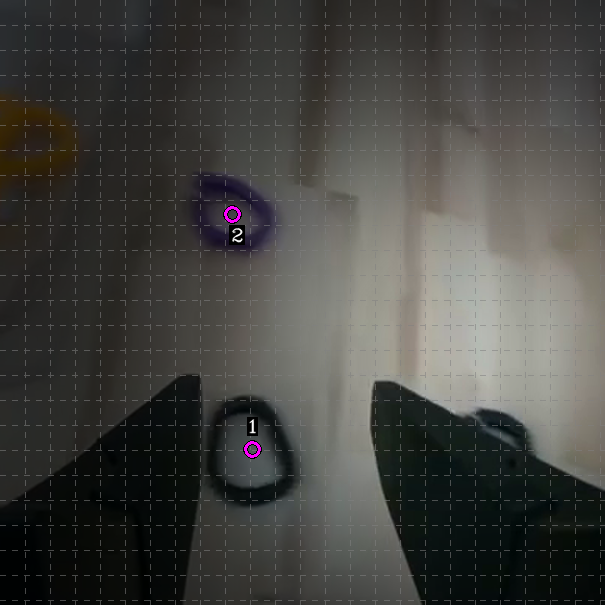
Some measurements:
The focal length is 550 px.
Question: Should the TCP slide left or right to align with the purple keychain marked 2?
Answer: I'd say left.

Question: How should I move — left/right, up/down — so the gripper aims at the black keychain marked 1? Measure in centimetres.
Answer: Just 0.7 cm left and 11.7 cm down.

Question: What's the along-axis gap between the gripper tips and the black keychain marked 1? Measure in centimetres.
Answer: Roughly 15.2 cm.

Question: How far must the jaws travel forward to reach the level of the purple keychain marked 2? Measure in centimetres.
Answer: Around 24.6 cm forward.

